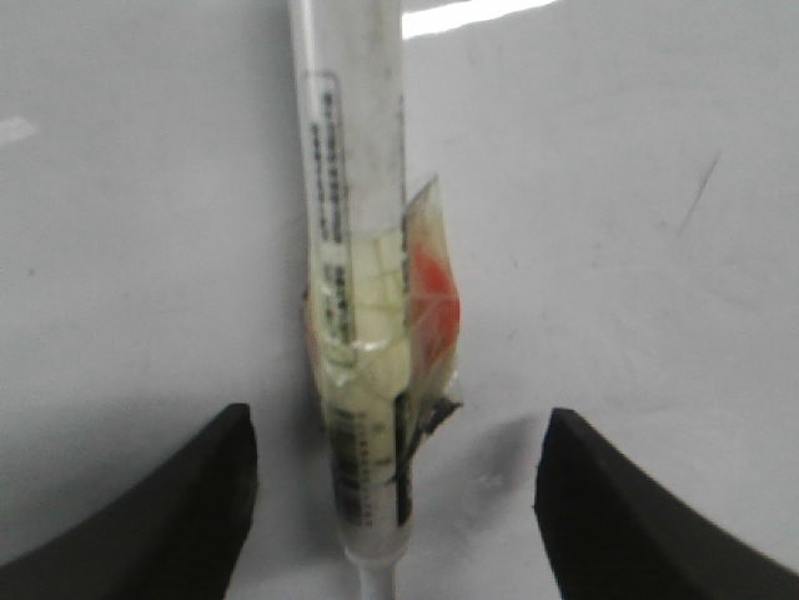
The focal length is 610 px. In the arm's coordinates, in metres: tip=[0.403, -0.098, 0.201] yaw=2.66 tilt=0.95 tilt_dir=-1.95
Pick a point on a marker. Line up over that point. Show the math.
Marker: pixel (355, 289)
Where the gripper would land: (398, 450)
Gap right in the picture ~ -0.003 m
Gap up in the picture ~ 0.013 m
Picture right, in the arm's axes = (cos(yaw), sin(yaw)) = (cos(2.66), sin(2.66)) = (-0.886, 0.463)
Picture up, in the arm's axes = (-sin(yaw), cos(yaw)) = (-0.463, -0.886)
Move = gap right * picture right + gap up * picture up = -0.003 * (-0.886, 0.463) + 0.013 * (-0.463, -0.886) = (-0.003, -0.013) m
Goal = tip + move = (0.403, -0.098) + (-0.003, -0.013) = (0.400, -0.111) m
Distance to move = sqrt((-0.003)**2 + (-0.013)**2) = 0.013 m
Lined up already (within 0.02 m)? 0.013 < 0.02, so yes
